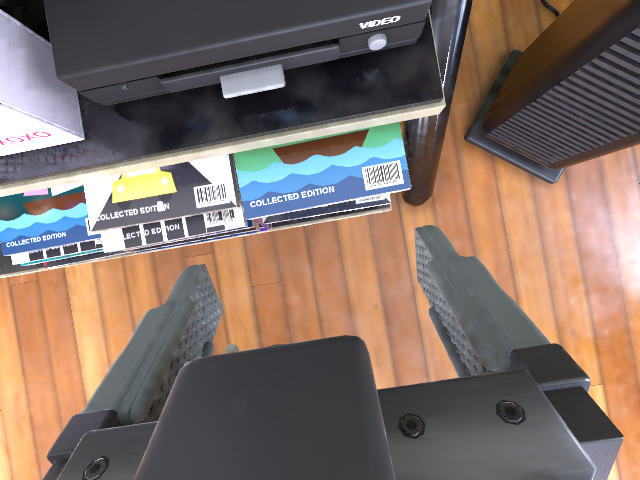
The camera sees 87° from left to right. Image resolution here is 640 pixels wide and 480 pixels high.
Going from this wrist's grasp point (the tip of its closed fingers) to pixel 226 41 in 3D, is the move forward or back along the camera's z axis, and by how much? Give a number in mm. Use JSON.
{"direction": "forward", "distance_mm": 76}

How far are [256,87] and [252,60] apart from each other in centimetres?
1.9

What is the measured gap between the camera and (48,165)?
0.984 ft

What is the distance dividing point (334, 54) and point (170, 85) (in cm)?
13.1

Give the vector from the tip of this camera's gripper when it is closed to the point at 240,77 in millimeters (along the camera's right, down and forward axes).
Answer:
(-59, -141, 104)

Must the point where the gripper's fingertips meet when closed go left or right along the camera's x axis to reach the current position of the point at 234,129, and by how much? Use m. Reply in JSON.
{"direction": "left", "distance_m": 0.070}

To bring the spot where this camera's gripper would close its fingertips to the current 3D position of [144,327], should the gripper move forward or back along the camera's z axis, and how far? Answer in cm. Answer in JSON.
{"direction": "back", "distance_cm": 4.0}

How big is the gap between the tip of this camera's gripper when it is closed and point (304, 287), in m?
0.482

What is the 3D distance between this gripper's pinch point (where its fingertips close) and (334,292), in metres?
0.480

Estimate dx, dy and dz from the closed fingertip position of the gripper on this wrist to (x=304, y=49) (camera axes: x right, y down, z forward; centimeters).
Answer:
(-0.9, -16.2, 10.3)

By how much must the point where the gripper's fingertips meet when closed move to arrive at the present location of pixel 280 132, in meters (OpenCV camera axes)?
(-0.031, -0.108, 0.137)

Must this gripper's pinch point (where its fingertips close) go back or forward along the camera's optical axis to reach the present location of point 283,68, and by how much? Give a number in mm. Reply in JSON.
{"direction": "forward", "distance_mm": 111}

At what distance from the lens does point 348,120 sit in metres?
0.292

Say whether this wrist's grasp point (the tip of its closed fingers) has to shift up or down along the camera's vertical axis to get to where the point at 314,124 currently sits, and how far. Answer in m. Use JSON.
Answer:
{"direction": "up", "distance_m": 0.113}

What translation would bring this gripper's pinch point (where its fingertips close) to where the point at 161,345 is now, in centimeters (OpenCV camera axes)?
(-4.8, 2.0, -4.9)

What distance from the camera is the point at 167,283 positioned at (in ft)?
2.128

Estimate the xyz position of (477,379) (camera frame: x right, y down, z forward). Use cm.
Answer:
(3.2, 2.8, 6.7)

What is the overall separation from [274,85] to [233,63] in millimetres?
38

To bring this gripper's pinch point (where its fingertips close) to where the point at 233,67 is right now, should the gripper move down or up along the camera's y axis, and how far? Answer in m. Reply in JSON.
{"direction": "up", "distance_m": 0.146}

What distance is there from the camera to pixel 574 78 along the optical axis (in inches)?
14.19
